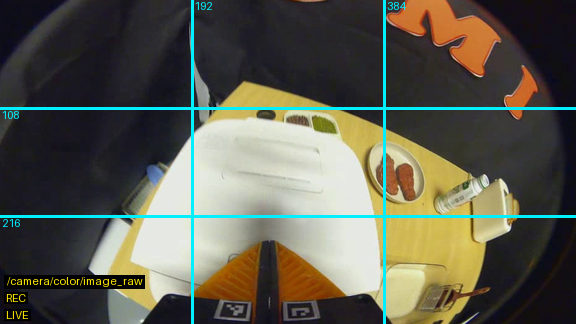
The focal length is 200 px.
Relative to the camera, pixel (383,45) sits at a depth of 40 centimeters.
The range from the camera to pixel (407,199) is 46 centimeters.
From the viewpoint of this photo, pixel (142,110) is 65 centimeters away.
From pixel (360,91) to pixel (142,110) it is 86 centimeters.
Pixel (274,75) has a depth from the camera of 66 centimeters.
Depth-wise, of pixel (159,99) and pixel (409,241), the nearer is pixel (409,241).
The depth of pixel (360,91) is 57 centimeters.
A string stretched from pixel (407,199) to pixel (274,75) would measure 63 centimeters.
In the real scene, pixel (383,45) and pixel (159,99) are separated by 91 centimeters, point to point.
